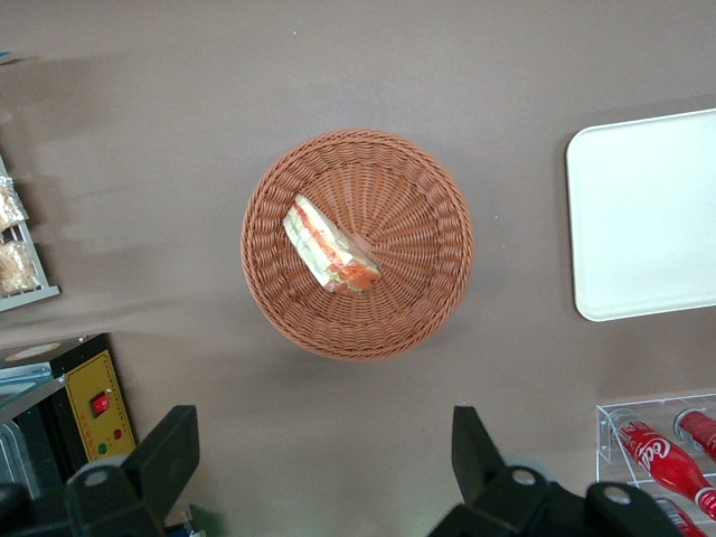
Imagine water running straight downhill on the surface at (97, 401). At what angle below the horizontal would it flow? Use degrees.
89
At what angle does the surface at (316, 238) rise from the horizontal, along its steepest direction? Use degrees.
48
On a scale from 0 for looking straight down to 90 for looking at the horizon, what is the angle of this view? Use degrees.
9
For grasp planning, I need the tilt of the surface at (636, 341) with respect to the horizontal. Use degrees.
0
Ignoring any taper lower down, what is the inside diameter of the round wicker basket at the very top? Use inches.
10.8
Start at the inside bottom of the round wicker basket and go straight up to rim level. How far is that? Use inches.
1.7
